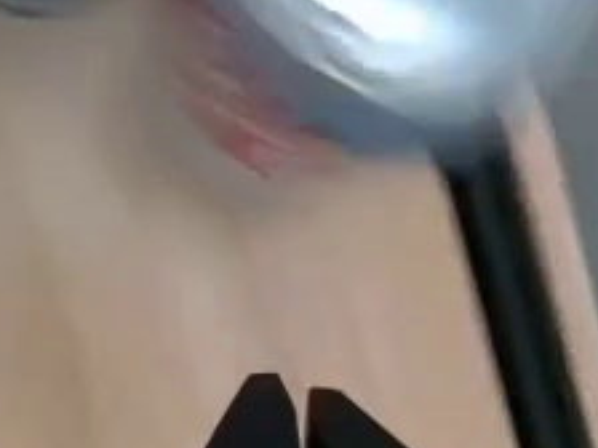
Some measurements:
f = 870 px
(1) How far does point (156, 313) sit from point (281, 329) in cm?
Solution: ~3.6 cm
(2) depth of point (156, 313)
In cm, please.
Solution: ~24.0 cm
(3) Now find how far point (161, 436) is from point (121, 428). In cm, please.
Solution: ~1.1 cm
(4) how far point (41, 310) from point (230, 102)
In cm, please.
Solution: ~7.9 cm
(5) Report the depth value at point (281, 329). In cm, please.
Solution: ~24.8 cm
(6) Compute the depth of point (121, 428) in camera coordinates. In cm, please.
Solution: ~23.3 cm
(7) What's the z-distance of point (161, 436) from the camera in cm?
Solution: ~23.6 cm
